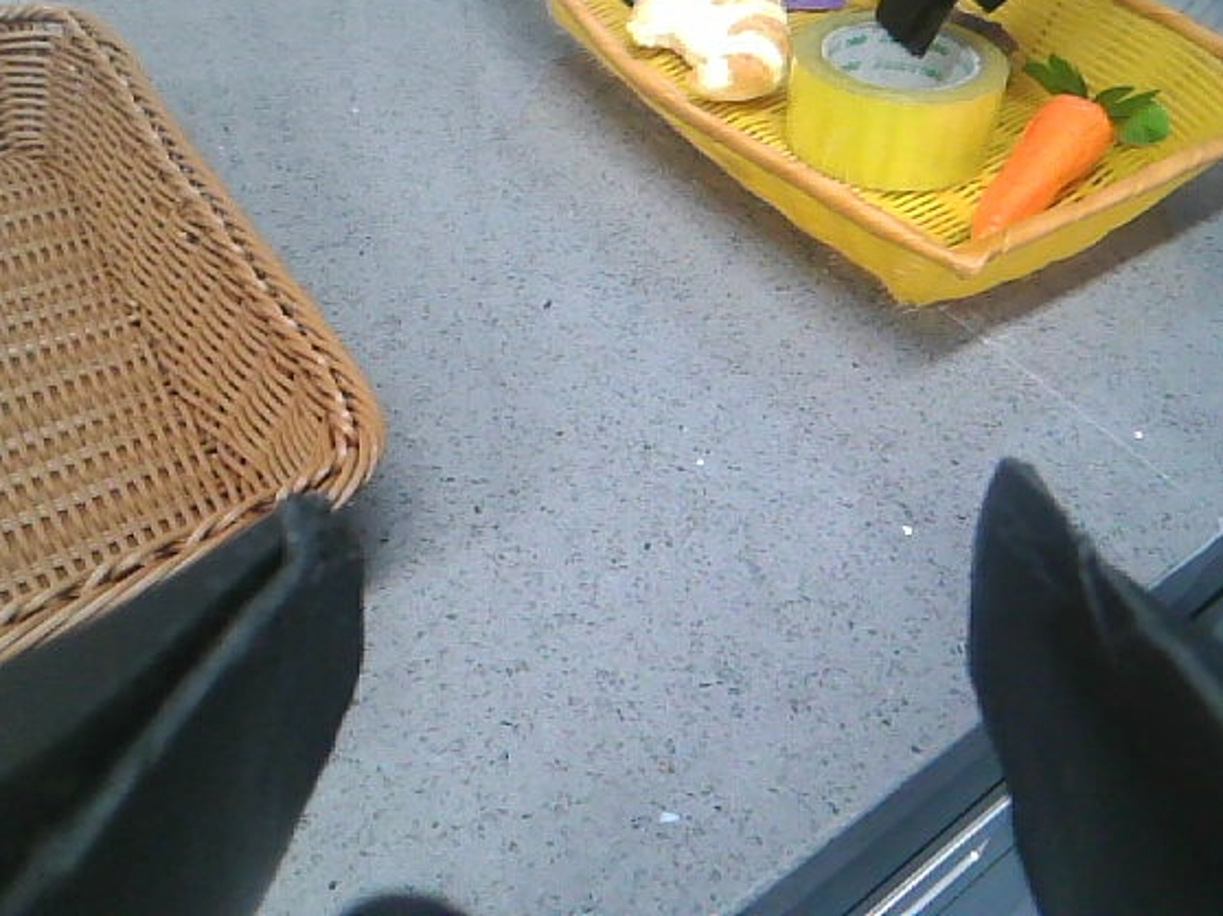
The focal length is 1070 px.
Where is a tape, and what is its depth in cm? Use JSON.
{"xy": [897, 101], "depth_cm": 51.3}
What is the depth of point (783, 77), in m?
0.591
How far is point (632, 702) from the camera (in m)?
0.332
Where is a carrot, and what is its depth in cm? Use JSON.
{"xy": [1039, 167], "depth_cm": 51.6}
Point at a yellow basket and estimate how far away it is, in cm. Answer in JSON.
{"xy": [912, 266], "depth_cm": 44.7}
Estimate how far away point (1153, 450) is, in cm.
43.5
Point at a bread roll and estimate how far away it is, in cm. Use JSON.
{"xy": [715, 38], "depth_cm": 58.0}
